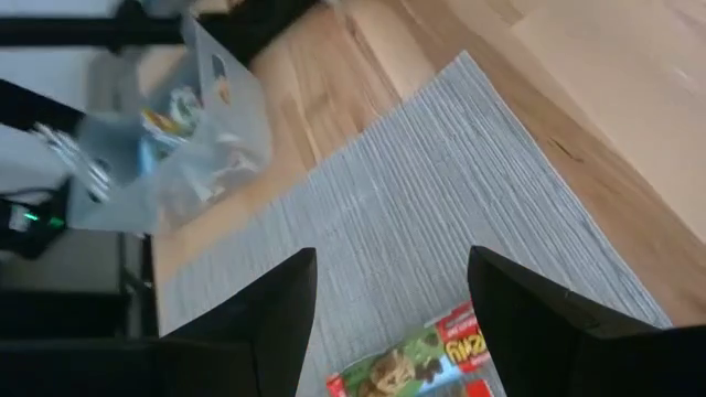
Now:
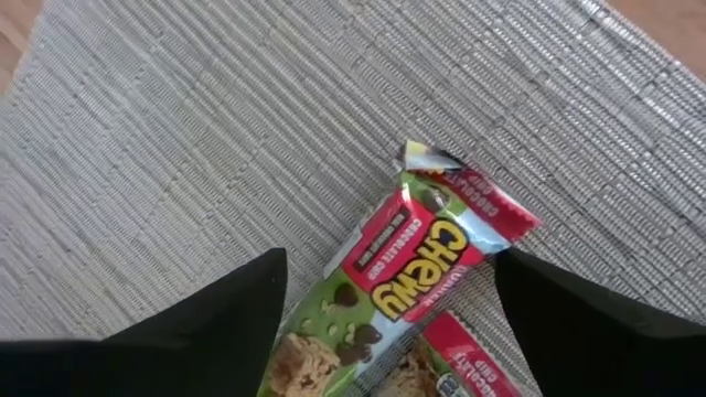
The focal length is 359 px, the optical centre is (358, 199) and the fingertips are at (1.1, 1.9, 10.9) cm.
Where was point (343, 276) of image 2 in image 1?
[434, 329]
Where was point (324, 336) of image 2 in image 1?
[412, 357]
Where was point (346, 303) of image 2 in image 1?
[431, 344]
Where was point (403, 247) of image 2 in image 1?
[470, 326]
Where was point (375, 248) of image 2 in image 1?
[456, 321]
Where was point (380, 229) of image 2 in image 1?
[460, 313]
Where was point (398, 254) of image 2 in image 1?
[467, 328]
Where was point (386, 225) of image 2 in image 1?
[464, 312]
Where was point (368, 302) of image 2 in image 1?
[442, 348]
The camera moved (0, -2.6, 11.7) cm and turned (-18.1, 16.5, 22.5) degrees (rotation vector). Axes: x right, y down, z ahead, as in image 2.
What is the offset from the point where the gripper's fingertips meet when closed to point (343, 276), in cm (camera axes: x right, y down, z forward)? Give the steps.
Same point in image 1: (434, 329)
Lens distortion: small
With the camera's turn undone = (434, 329) rotated by (18.1, -16.5, -22.5) degrees = (349, 194)
Disparity in y = 194 - 276 = -82 px
Pixels from centre = 194 - 199 = -5 px
Depth = (focal length * move down - pixels from centre * move ahead) / disparity = (359 * (-2.6) - (-5) * 11.7) / (-82) = (-933.4 - (-58.5)) / (-82) = -874.9 / (-82) = 10.7 cm
Right of the camera = (x - centre x) * depth / focal length = (343 - 358) * 10.7 / 359 = -0.4 cm
Down from the camera = (y - centre y) * depth / focal length = (276 - 199) * 10.7 / 359 = 2.3 cm
From the fingertips = (right, down, depth) - fingertips = (-0.4, 2.3, 10.7) - (1.1, 1.9, 10.9) = (-1.5, 0.4, -0.2) cm
If I closed now, would that point be between the fingertips? yes
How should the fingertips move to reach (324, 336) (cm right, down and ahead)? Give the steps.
Same point in image 1: (412, 357)
Lens distortion: small
With the camera's turn undone = (412, 357) rotated by (18.1, -16.5, -22.5) degrees = (340, 225)
Disparity in y = 225 - 336 = -111 px
Pixels from centre = 225 - 199 = 26 px
Depth = (focal length * move down - pixels from centre * move ahead) / disparity = (359 * (-2.6) - 26 * 11.7) / (-111) = (-933.4 - 304.2) / (-111) = -1237.6 / (-111) = 11.1 cm
Right of the camera = (x - centre x) * depth / focal length = (324 - 358) * 11.1 / 359 = -1.1 cm
Down from the camera = (y - centre y) * depth / focal length = (336 - 199) * 11.1 / 359 = 4.2 cm
From the fingertips = (right, down, depth) - fingertips = (-1.1, 4.2, 11.1) - (1.1, 1.9, 10.9) = (-2.2, 2.3, 0.2) cm
If I closed now, would that point be between the fingertips? no
